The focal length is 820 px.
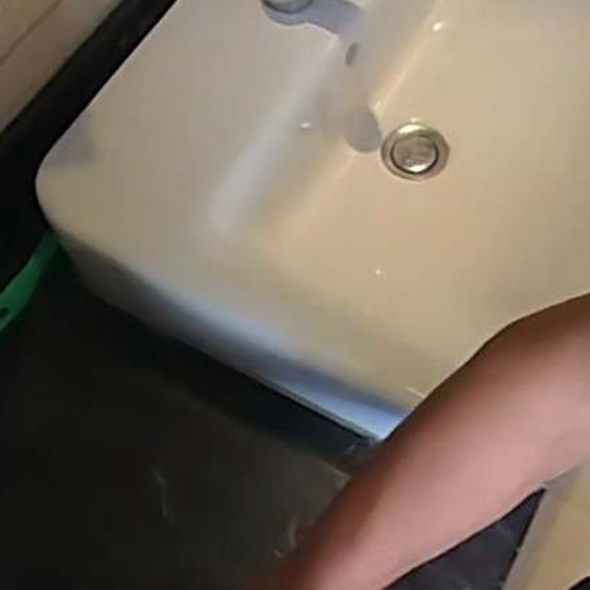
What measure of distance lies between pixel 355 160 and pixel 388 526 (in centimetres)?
41.1

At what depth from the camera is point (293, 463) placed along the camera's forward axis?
60.9cm

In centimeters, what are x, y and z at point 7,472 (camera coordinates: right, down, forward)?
(-21.8, 13.6, 62.6)

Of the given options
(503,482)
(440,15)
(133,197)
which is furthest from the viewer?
(440,15)

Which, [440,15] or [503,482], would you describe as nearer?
[503,482]

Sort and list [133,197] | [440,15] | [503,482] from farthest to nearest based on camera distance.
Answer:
[440,15] → [133,197] → [503,482]

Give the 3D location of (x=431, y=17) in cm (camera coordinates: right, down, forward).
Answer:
(13.0, -26.4, 78.0)

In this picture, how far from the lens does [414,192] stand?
2.479 ft

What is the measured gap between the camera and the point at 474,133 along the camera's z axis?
0.761 meters

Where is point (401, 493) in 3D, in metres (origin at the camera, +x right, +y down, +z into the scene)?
(0.054, 0.100, 0.410)

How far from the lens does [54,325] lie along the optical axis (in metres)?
0.678

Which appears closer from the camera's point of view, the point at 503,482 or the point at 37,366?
the point at 503,482

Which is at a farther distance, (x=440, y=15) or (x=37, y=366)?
(x=440, y=15)

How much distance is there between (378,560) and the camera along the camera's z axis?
422 millimetres

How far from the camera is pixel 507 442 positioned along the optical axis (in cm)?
37.9

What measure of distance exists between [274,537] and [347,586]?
0.164 m

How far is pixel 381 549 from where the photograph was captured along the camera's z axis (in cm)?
41.9

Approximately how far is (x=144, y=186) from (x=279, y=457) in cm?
23.3

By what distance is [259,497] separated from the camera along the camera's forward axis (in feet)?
1.973

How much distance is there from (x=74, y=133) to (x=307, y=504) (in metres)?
0.325

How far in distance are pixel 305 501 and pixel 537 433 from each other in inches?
9.79

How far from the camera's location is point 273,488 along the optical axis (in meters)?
0.602

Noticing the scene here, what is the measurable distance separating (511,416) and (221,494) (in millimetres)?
293
